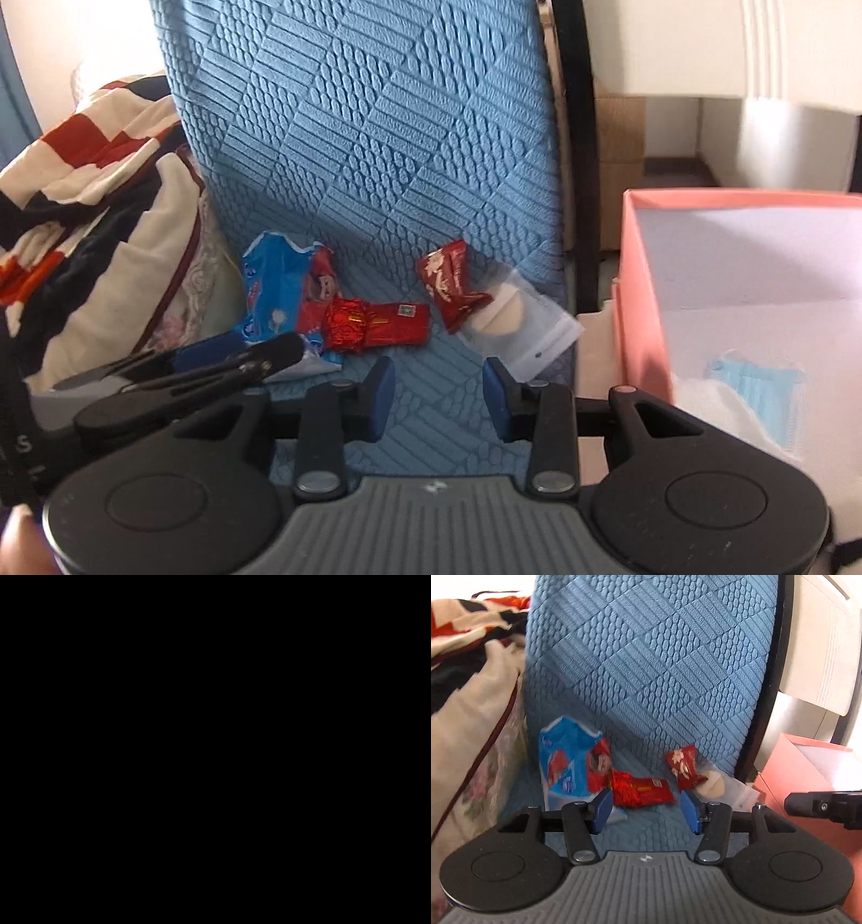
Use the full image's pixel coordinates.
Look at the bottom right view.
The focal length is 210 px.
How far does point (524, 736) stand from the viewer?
11.04 inches

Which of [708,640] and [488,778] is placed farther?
[708,640]

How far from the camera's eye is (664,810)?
284mm

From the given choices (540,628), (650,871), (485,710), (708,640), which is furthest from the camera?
(708,640)

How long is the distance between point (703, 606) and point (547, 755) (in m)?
0.29

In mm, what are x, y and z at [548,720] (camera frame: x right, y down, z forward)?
(-143, -41, 285)

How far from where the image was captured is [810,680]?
289mm

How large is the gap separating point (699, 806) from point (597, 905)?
0.08 meters

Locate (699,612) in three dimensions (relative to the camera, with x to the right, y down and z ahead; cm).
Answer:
(7.2, -18.3, 23.4)

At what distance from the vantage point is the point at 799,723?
2.262ft

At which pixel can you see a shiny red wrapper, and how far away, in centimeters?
[642, 791], 29.5 centimeters

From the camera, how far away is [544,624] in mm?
220

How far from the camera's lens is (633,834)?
24.7 cm

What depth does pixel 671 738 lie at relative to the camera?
32.6 cm

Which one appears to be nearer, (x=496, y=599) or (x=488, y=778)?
(x=488, y=778)

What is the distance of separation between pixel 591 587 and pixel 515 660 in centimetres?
15.1

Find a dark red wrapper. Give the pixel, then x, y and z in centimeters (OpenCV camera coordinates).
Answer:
(682, 769), at (5.6, 3.0, 32.2)

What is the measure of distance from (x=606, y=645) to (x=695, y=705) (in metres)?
0.15

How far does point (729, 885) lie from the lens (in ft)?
0.15

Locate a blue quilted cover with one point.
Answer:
[648,660]
